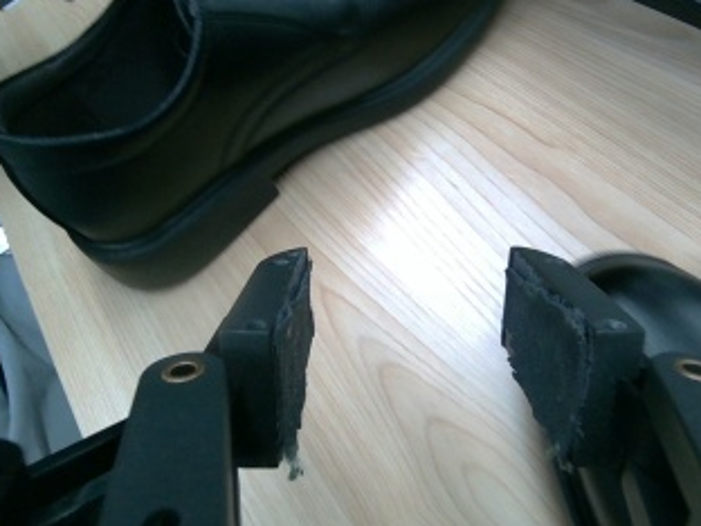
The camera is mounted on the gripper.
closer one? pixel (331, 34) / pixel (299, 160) Should be pixel (331, 34).
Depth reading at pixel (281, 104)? 21.4 cm.
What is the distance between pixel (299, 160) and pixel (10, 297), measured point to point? Straight line: 19.0 cm.
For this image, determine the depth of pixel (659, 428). 6.1 cm.
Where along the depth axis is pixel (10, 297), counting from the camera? Approximately 29.3 cm.
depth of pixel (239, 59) I'd say 18.9 cm.
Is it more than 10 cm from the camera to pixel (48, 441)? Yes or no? yes
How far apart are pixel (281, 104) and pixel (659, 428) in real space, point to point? Looks like 19.1 cm.
